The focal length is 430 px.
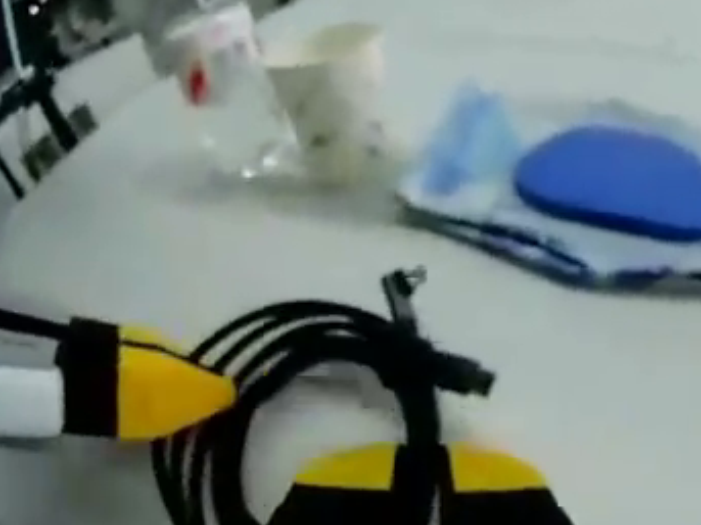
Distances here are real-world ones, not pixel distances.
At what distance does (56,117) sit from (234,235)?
27.74 inches

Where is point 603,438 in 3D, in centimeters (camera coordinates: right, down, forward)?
(8.0, 5.9, 11.5)

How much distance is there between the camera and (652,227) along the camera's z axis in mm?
154

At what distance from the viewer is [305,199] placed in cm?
25.5

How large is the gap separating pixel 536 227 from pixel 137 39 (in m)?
2.196

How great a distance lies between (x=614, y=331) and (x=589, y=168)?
3.46 inches

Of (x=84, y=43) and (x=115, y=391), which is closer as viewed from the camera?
(x=115, y=391)

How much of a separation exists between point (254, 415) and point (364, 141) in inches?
5.92

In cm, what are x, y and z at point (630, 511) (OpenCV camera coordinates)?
(8.2, 7.8, 9.6)

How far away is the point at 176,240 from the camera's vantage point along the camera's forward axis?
269mm

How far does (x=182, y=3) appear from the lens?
0.694 feet

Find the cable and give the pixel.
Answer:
(293, 368)

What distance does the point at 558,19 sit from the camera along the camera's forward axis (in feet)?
1.255

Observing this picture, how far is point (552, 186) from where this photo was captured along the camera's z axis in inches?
7.27

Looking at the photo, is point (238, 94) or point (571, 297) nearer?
point (571, 297)

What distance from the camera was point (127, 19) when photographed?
4.026 metres

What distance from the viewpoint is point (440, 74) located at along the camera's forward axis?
0.333 m
